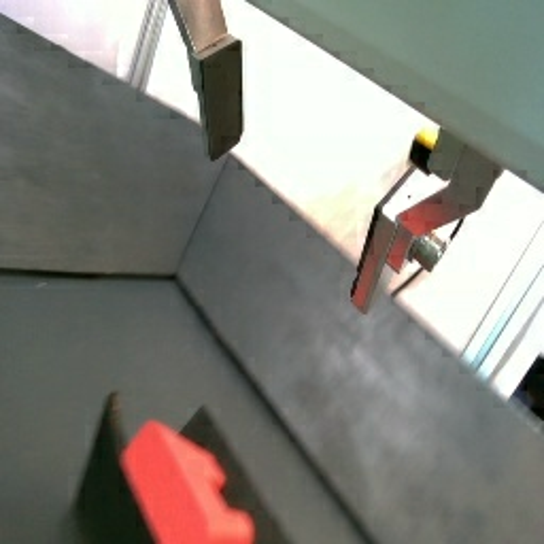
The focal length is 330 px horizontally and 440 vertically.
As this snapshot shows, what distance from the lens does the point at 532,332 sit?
423 millimetres

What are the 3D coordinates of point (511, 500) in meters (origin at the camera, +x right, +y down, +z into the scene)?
(0.252, 0.174, 0.339)

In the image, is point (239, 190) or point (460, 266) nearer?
point (460, 266)

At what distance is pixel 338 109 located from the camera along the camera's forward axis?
0.606 metres

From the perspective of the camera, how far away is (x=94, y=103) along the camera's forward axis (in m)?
0.420

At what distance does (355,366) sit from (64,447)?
31.3 cm

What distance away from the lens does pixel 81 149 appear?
0.401 m

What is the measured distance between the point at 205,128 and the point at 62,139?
12.75 inches

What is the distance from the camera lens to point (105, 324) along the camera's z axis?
363mm

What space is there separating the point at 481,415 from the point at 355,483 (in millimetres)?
160

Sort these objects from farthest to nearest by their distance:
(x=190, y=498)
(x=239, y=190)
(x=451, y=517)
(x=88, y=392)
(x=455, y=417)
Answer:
(x=239, y=190), (x=455, y=417), (x=451, y=517), (x=88, y=392), (x=190, y=498)

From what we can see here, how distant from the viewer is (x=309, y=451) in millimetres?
374

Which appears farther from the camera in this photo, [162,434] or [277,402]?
[277,402]

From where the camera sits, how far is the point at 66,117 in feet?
1.281

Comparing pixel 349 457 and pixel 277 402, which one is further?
pixel 277 402

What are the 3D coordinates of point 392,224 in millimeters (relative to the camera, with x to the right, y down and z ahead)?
(39, -12, 103)

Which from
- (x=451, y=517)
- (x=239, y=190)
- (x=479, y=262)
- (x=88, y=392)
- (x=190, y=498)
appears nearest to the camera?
(x=190, y=498)

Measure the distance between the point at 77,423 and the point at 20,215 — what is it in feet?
0.623

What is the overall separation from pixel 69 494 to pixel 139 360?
13.4cm

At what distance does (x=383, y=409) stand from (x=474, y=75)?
37.5cm

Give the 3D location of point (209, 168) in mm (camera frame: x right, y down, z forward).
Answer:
(-98, -137, 577)

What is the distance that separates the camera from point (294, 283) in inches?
18.84

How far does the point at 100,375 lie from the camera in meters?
0.311
